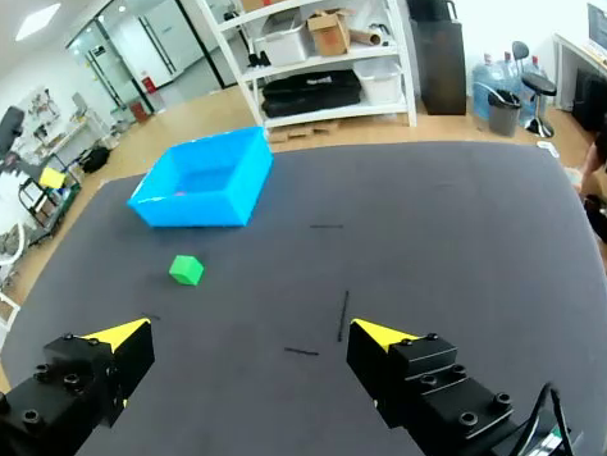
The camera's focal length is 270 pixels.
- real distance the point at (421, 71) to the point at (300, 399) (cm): 200.6
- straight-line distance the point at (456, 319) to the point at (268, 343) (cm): 20.0
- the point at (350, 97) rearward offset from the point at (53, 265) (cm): 120.1
